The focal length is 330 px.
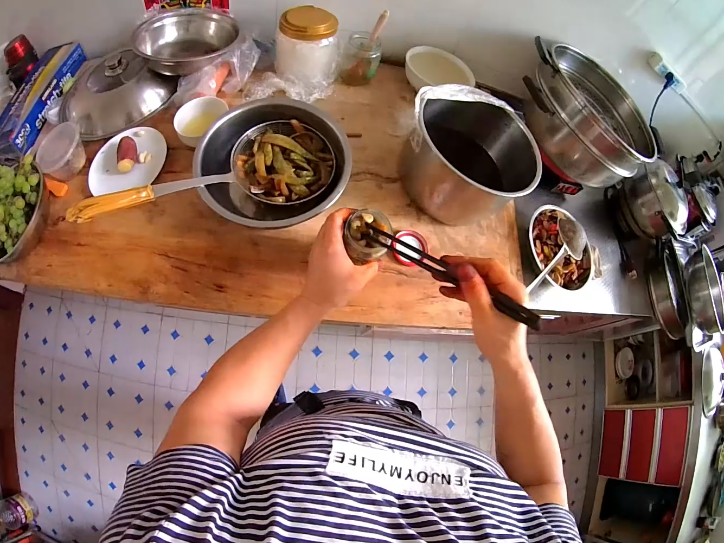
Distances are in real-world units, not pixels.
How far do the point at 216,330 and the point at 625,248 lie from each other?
1.549m

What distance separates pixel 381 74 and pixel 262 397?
0.717 meters

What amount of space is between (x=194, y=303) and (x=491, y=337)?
0.427 m

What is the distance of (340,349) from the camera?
1.359m

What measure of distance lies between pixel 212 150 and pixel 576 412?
1.960 meters

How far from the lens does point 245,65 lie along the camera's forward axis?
1.889 ft

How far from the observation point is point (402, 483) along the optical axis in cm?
23.9

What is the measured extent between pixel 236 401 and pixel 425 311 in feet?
1.138

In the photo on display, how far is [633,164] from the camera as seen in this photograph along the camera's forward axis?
1.924ft

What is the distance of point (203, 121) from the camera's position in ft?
1.766

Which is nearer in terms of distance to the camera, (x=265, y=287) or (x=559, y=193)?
(x=265, y=287)

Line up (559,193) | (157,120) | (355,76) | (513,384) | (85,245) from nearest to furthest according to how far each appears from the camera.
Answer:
(513,384)
(85,245)
(157,120)
(355,76)
(559,193)

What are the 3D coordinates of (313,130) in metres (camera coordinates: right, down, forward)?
(-0.086, -0.251, 0.553)

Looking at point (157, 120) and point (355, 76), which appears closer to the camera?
point (157, 120)

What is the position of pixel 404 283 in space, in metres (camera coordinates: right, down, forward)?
(0.072, 0.020, 0.559)

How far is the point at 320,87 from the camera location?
639mm

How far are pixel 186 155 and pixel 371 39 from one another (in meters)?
0.454

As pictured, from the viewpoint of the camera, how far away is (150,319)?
4.052ft

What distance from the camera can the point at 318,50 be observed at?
584 millimetres

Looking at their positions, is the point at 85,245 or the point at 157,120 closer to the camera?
the point at 85,245

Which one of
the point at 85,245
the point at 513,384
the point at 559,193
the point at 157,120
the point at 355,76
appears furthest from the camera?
the point at 559,193

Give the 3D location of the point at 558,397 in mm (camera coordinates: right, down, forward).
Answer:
(1067, 669, 1476)

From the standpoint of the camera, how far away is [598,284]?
0.711m
